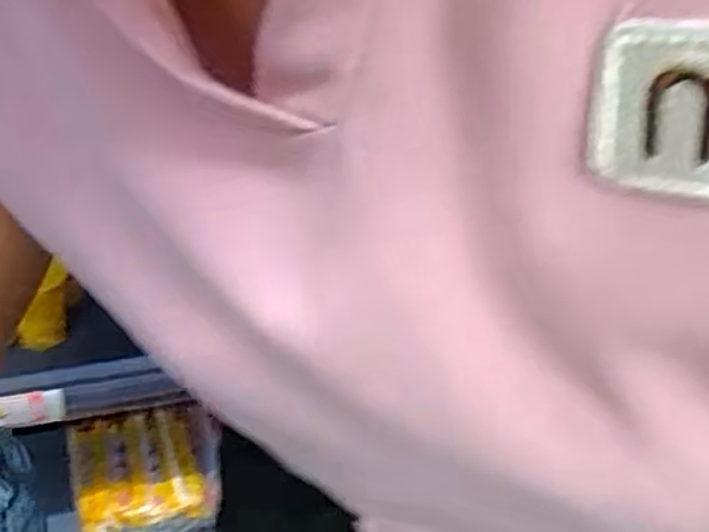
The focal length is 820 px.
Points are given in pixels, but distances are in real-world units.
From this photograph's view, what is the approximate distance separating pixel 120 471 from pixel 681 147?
1100 mm

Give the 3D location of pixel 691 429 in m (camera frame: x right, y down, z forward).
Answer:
(0.072, 0.037, 0.194)

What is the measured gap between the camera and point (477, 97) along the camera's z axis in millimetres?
180

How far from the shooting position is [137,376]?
986 mm

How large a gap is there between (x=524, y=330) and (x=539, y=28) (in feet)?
0.21

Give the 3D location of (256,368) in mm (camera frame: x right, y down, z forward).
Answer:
(-32, 33, 255)

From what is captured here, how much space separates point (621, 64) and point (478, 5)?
0.03 m

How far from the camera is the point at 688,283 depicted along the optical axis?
6.76 inches

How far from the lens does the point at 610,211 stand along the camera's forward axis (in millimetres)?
175

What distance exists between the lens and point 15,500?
583 mm

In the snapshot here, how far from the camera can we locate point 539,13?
0.552ft

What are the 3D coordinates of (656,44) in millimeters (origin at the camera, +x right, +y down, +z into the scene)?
(51, -38, 162)

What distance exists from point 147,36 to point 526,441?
0.13 m

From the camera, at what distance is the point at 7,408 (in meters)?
0.90

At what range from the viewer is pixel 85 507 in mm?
1083

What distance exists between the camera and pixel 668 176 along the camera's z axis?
167 millimetres

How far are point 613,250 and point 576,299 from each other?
0.045 feet
